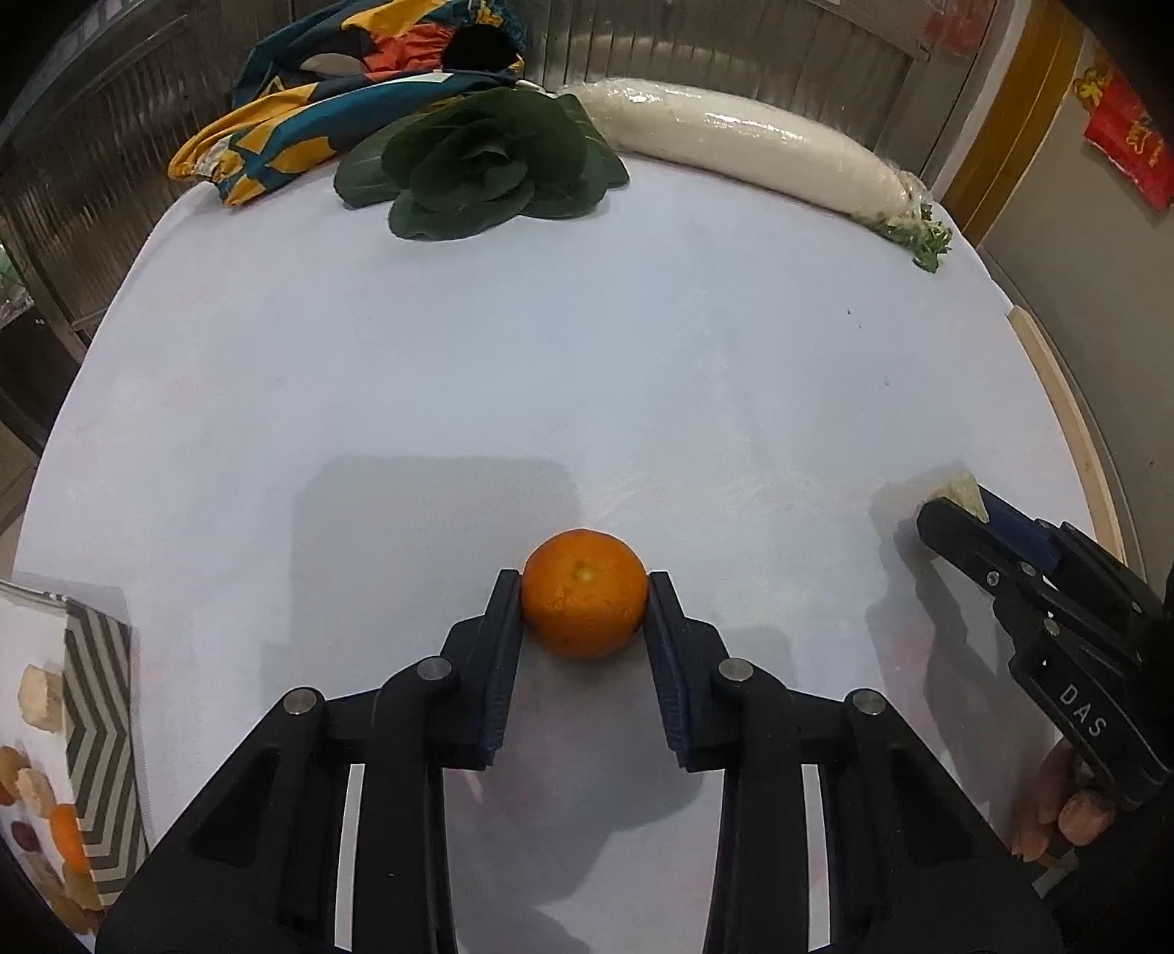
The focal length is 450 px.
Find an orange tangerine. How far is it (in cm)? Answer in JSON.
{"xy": [585, 604], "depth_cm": 10.3}
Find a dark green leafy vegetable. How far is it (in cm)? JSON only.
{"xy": [478, 166], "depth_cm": 20.7}
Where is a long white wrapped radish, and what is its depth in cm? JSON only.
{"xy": [742, 151], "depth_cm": 24.5}
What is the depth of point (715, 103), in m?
0.22
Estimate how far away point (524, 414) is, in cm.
15.8
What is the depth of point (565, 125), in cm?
18.1
